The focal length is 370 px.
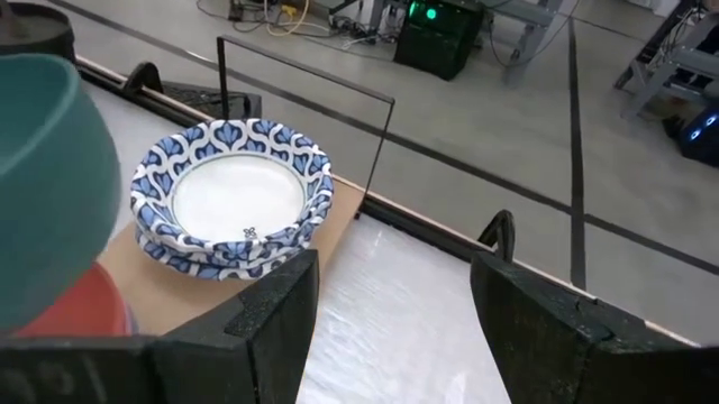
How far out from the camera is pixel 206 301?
1.071 ft

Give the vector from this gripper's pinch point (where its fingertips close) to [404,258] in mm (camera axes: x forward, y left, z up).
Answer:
(351, -39, -53)

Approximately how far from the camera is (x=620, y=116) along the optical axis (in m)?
2.775

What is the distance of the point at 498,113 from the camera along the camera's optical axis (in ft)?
7.969

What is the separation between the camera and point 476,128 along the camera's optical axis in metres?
2.252

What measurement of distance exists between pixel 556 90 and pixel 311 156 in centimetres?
305.3

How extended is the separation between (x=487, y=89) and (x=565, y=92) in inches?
29.22

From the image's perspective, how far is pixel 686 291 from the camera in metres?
1.650

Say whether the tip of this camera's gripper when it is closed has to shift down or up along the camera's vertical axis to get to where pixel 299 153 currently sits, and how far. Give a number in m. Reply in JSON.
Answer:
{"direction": "up", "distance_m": 0.073}

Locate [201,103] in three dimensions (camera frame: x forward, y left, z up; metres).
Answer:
(0.988, 0.453, 0.272)

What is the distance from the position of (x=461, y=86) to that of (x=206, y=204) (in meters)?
2.524

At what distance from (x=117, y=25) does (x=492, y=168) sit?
2.524 metres

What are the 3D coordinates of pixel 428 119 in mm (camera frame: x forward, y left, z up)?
(2222, -383, 512)

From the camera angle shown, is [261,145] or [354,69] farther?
[354,69]

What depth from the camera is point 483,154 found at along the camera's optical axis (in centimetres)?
207.9

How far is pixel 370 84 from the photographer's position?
93.54 inches

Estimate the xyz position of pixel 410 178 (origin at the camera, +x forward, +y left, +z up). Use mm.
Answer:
(1825, -224, 119)

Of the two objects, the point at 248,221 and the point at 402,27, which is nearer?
the point at 248,221

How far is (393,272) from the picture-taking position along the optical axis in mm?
442

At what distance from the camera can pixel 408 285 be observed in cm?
43.3

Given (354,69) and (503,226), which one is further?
(354,69)

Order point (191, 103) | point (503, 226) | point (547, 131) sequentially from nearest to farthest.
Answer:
point (503, 226) → point (191, 103) → point (547, 131)

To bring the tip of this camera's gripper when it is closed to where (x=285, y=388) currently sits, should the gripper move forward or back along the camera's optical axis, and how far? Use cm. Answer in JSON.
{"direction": "back", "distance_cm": 3.3}

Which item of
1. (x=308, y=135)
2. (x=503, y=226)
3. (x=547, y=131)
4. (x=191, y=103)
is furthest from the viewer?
(x=547, y=131)

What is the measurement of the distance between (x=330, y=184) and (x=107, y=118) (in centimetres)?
39.7

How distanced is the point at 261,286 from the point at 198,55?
260.3cm

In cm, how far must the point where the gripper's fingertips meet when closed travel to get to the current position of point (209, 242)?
22.2
